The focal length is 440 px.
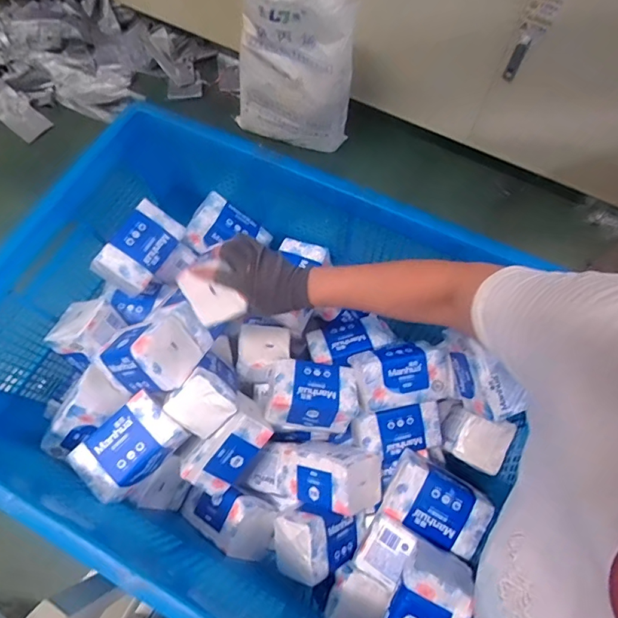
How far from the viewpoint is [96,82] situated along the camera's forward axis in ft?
6.772

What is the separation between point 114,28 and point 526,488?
264.4 centimetres

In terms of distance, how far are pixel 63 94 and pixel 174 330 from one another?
1.960 meters

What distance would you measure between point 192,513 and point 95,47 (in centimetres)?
229.5

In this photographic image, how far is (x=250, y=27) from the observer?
1.508 meters

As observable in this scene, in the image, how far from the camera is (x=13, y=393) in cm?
73.2

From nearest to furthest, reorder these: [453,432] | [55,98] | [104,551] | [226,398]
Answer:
[104,551] → [226,398] → [453,432] → [55,98]

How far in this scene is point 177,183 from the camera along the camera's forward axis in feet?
2.788

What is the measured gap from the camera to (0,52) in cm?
204.6

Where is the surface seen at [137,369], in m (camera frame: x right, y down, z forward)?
(-0.255, 0.090, 0.651)

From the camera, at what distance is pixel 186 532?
70.2 centimetres

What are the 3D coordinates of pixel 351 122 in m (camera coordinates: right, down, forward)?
(0.188, -0.829, 1.948)

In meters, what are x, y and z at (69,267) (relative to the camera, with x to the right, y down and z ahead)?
(-0.409, -0.071, 0.745)

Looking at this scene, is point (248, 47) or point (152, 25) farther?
point (152, 25)

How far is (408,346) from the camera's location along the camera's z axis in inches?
28.99

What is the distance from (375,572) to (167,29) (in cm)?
241.6

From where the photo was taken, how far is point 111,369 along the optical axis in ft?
2.220

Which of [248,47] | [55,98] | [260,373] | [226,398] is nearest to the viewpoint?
[226,398]

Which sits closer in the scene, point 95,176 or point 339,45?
point 95,176

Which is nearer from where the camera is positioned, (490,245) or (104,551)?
(104,551)

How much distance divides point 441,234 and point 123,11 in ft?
7.658

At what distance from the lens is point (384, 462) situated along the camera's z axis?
0.745 m

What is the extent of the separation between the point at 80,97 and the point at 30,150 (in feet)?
1.124
